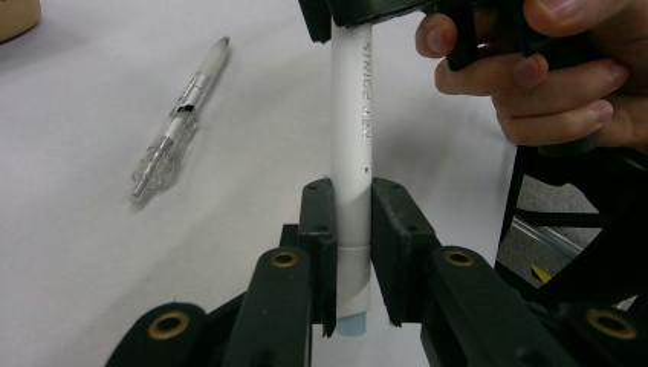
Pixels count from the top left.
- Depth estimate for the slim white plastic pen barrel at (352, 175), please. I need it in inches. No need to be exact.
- 3 inches or so.
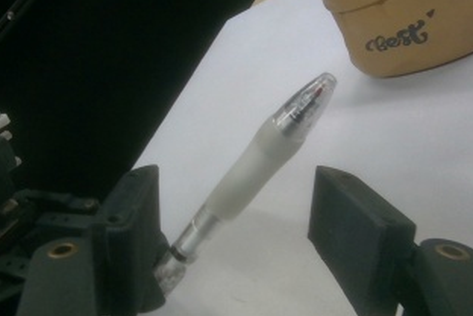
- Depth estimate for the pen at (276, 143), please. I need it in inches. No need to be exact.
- 3 inches or so.
